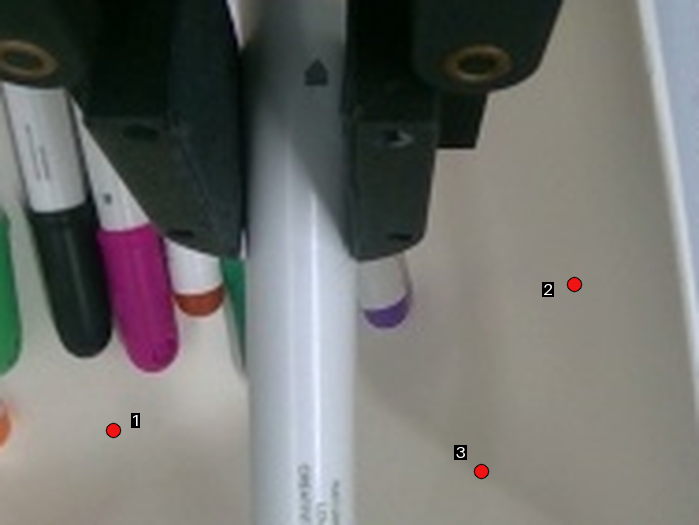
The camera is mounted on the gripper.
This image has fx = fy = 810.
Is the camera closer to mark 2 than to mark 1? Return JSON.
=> {"value": true}
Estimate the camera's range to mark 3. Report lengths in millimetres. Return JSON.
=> {"value_mm": 202}
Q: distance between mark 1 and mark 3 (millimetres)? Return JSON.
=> {"value_mm": 114}
